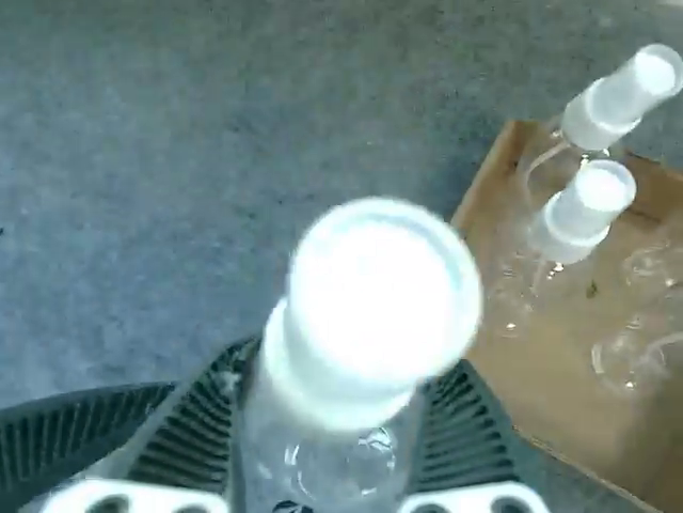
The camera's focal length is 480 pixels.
State how much farther from the camera the box at column 556, row 412 is than the surface at column 441, row 392. (in cm) Use a full sentence. Answer: The depth gap between the surface at column 441, row 392 and the farther box at column 556, row 412 is 15.8 centimetres.
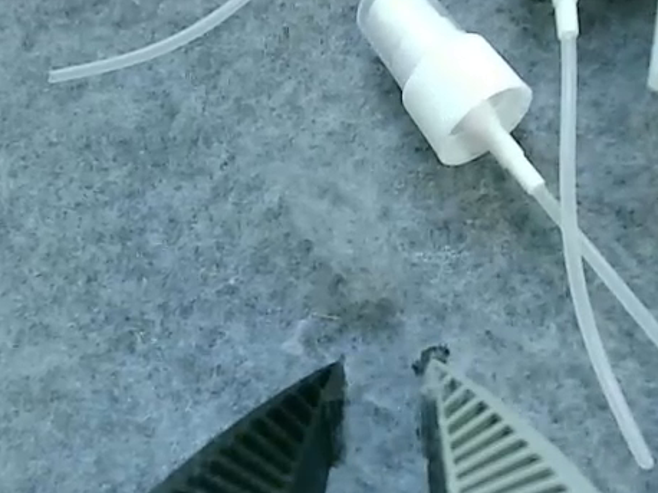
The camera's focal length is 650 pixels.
State how much farther from the camera the surface at column 233, row 104 is than the surface at column 619, row 28. (in cm) Use a full sentence. Answer: The depth gap between the surface at column 619, row 28 and the farther surface at column 233, row 104 is 2.7 centimetres.
